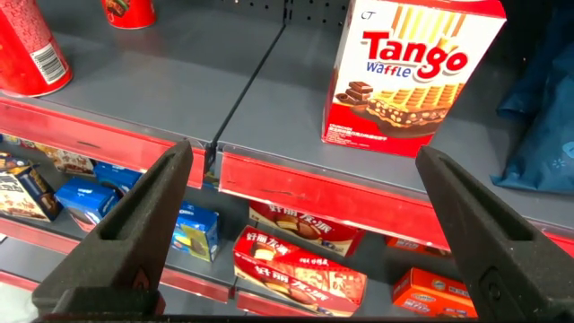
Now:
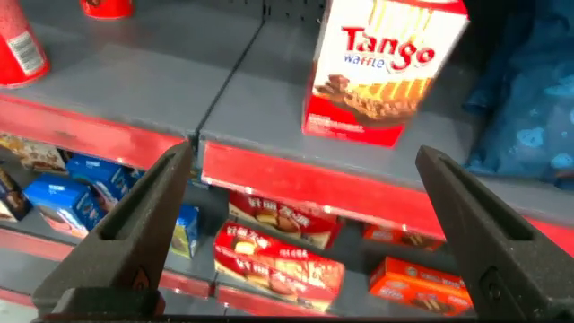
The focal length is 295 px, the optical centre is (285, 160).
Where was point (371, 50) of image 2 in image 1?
[396, 57]
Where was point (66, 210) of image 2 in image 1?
[93, 212]
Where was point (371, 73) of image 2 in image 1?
[396, 81]
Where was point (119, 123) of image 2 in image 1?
[138, 133]
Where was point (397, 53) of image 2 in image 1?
[425, 60]
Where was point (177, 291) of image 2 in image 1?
[197, 295]
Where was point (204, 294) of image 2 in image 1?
[224, 299]
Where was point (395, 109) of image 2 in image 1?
[423, 119]
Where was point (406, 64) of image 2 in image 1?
[435, 71]
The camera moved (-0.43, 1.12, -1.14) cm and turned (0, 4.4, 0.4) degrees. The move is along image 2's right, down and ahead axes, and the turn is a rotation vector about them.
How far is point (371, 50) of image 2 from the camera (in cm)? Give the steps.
In image 1: (396, 57)
Lens distortion: small
Corrected for the turn = (396, 57) rotated by (0, -4.4, -0.4) degrees = (370, 59)
Disparity in y = 59 − 50 = 9 px, too small to triangulate
Estimated depth ≈ 24.2 cm
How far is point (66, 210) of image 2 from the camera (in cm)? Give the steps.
In image 1: (93, 212)
Lens distortion: small
Corrected for the turn = (93, 212) rotated by (0, -4.4, -0.4) degrees = (59, 216)
Disparity in x = 59 − 66 = -7 px, too small to triangulate
Estimated depth ≈ 54.3 cm
